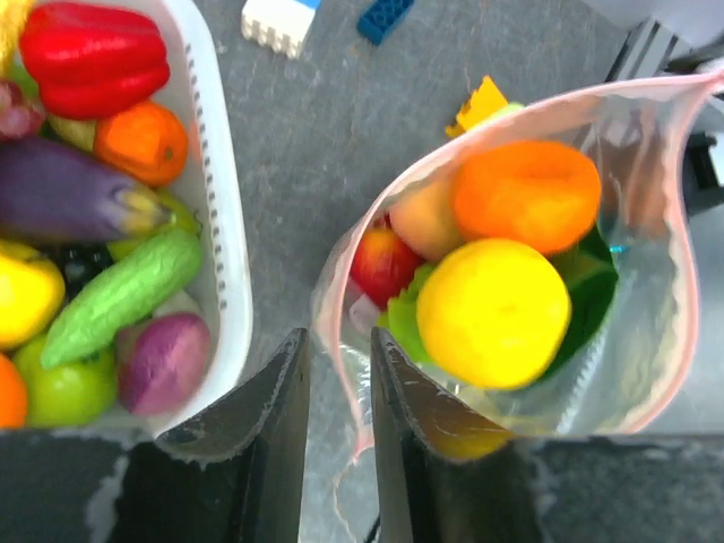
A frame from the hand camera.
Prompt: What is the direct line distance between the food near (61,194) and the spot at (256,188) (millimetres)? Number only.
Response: 186

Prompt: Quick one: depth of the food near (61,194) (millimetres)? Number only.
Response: 309

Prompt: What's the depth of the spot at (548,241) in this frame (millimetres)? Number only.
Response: 249

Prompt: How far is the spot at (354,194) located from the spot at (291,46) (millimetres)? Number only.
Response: 160

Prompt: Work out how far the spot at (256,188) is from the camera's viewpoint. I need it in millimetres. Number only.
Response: 468

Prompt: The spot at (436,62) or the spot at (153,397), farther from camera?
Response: spot at (436,62)

